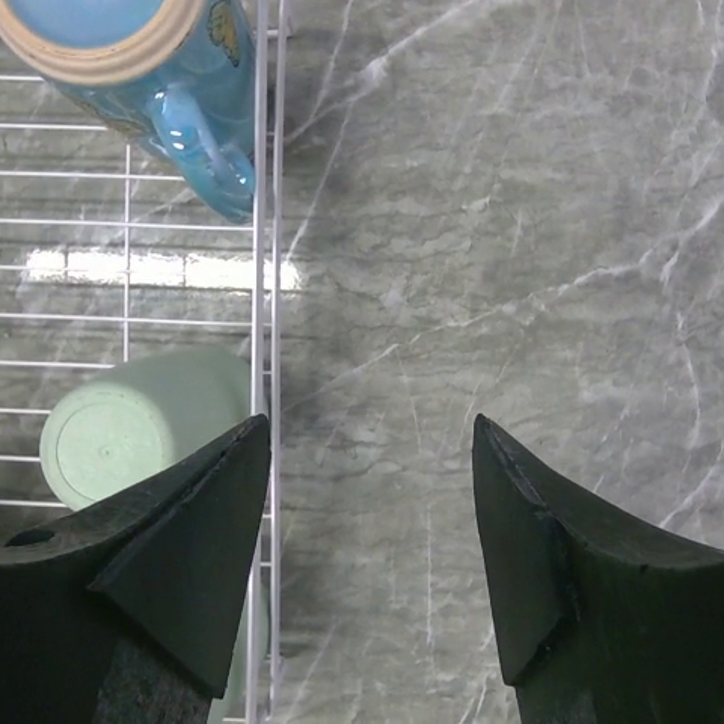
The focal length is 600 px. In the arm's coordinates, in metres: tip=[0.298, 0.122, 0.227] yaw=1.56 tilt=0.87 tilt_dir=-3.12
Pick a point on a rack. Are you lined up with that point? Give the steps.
Rack: pixel (12, 230)
Spot straight below the gripper: (397, 385)
Error right in the picture ≈ -0.242 m
Error up in the picture ≈ 0.097 m
Picture right, in the arm's axes = (cos(yaw), sin(yaw)) = (cos(1.56), sin(1.56)) = (0.011, 1.000)
Picture up, in the arm's axes = (-sin(yaw), cos(yaw)) = (-1.000, 0.011)
Move = error right × picture right + error up × picture up = -0.242 × (0.011, 1.000) + 0.097 × (-1.000, 0.011) = (-0.100, -0.241) m
New position = tip + move = (0.298, 0.122) + (-0.100, -0.241) = (0.198, -0.119) m
Distance to move = √((-0.100)² + (-0.241)²) = 0.261 m
Lined up (within 0.02 m)? 0.261 ≥ 0.02, so no
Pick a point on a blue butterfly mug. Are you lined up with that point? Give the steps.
Blue butterfly mug: pixel (160, 68)
Spot straight below the gripper: (397, 385)
Error right in the picture ≈ -0.080 m
Error up in the picture ≈ 0.124 m
Picture right, in the arm's axes = (cos(yaw), sin(yaw)) = (cos(1.56), sin(1.56)) = (0.011, 1.000)
Picture up, in the arm's axes = (-sin(yaw), cos(yaw)) = (-1.000, 0.011)
Move = error right × picture right + error up × picture up = -0.080 × (0.011, 1.000) + 0.124 × (-1.000, 0.011) = (-0.125, -0.079) m
New position = tip + move = (0.298, 0.122) + (-0.125, -0.079) = (0.173, 0.043) m
Distance to move = √((-0.125)² + (-0.079)²) = 0.148 m
Lined up (within 0.02 m)? 0.148 ≥ 0.02, so no
